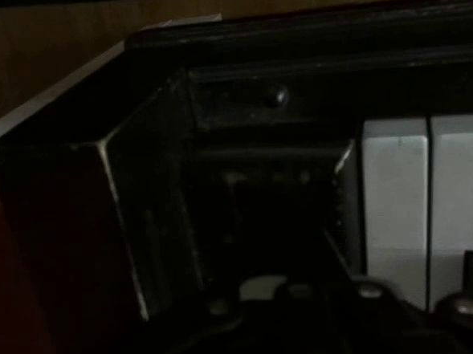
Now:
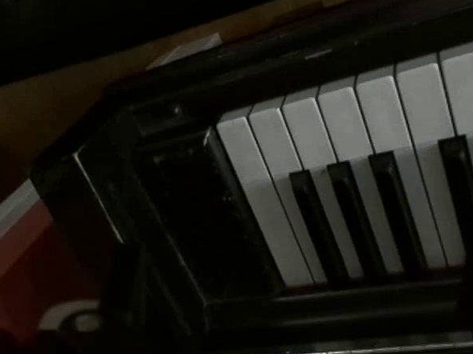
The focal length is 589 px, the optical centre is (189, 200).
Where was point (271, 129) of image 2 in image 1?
[469, 169]
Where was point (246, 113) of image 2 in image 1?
[423, 130]
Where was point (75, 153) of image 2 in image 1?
[102, 142]
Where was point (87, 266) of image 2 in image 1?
[65, 349]
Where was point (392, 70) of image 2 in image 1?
out of view
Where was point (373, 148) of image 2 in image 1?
out of view
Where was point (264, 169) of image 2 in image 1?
[422, 234]
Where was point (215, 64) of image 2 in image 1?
[359, 31]
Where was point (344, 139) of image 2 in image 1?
out of view
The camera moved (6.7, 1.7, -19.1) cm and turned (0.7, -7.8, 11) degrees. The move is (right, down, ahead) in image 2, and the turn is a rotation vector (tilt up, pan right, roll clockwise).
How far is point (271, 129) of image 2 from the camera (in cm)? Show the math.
Match in image 1: (469, 169)
Lens distortion: small
Corrected for the turn = (469, 169) rotated by (-0.7, 7.8, -11) degrees = (562, 109)
Shift in x = 562 - 271 = 291 px
Pixels from centre = 562 - 189 = 373 px
Depth = (focal length * move right - pixels from centre * move ahead) / shift = (589 * 6.7 - 373 * (-19.1)) / 291 = (3946.3 - (-7124.3)) / 291 = 11070.6 / 291 = 38.0 cm
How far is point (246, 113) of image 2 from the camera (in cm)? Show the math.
Match in image 1: (423, 130)
Lens distortion: small
Corrected for the turn = (423, 130) rotated by (-0.7, 7.8, -11) degrees = (502, 79)
Shift in x = 502 - 246 = 256 px
Pixels from centre = 502 - 189 = 313 px
Depth = (focal length * move right - pixels from centre * move ahead) / shift = (589 * 6.7 - 313 * (-19.1)) / 256 = (3946.3 - (-5978.3)) / 256 = 9924.6 / 256 = 38.8 cm
